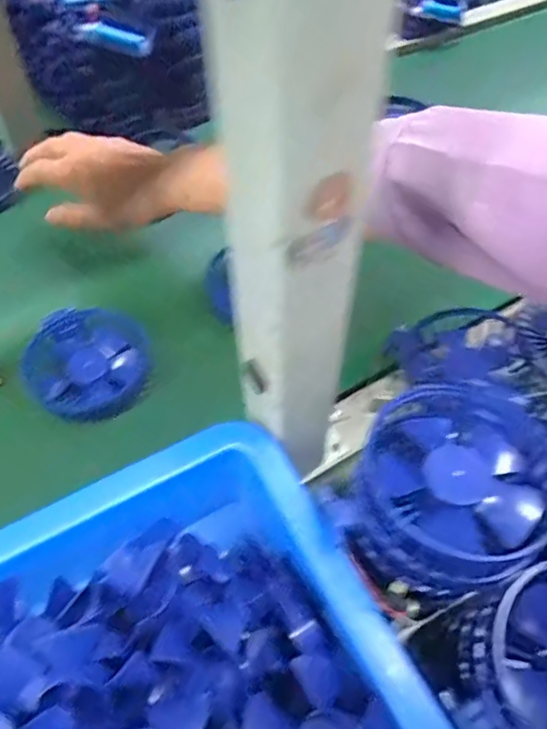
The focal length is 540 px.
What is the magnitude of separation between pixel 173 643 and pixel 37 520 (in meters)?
0.095

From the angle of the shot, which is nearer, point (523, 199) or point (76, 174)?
point (523, 199)

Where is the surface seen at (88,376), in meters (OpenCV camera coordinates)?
(-0.140, 0.009, 0.405)

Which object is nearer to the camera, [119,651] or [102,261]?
[119,651]

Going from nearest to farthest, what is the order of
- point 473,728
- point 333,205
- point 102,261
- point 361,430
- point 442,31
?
point 333,205, point 473,728, point 361,430, point 102,261, point 442,31

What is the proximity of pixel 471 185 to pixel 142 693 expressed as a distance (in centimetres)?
28.8

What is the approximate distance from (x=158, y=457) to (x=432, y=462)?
0.146m

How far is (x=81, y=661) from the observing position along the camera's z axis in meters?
0.254

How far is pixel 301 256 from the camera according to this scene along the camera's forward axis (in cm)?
19.3

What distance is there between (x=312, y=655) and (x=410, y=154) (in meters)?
0.260

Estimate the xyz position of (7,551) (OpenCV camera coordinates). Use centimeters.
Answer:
(-13.5, 9.4, 27.1)

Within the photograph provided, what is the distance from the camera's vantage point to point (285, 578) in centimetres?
29.3

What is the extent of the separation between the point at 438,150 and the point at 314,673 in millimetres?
266

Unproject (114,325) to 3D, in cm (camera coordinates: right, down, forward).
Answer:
(-12.6, -3.1, 42.6)

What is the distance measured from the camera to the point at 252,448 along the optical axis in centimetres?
30.3

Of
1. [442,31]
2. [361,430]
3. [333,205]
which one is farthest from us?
[442,31]

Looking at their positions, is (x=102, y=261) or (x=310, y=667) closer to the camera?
(x=310, y=667)

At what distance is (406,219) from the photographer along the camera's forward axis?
311 millimetres

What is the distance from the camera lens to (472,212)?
0.900 ft

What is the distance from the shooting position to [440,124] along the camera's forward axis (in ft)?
0.970

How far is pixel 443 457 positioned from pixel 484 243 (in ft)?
0.363

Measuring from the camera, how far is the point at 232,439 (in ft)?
1.002

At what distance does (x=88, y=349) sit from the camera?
16.19 inches
